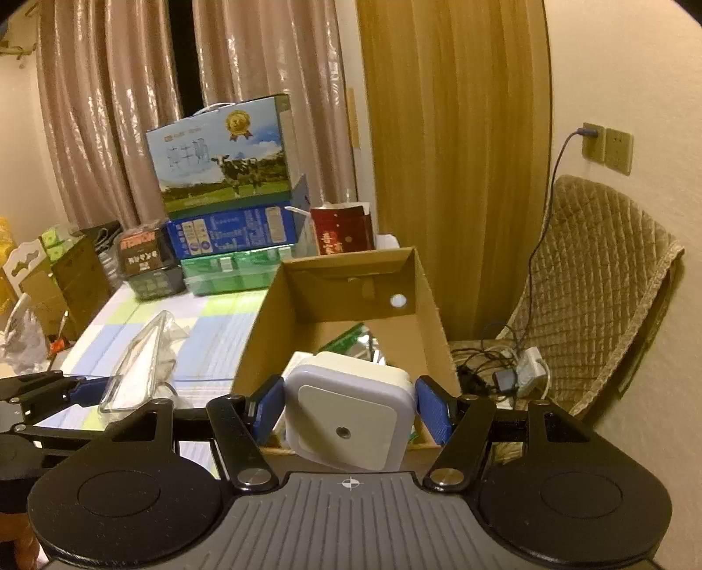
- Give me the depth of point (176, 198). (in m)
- It's 0.538 meters away.
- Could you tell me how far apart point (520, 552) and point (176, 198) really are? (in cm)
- My estimate is 65.8 centimeters.
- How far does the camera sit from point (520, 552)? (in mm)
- Somewhere near 35 millimeters.
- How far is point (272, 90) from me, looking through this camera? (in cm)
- It's 114.0 centimeters away.
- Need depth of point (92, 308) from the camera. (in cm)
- 105.4 centimeters.
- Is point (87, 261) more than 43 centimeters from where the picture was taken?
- yes
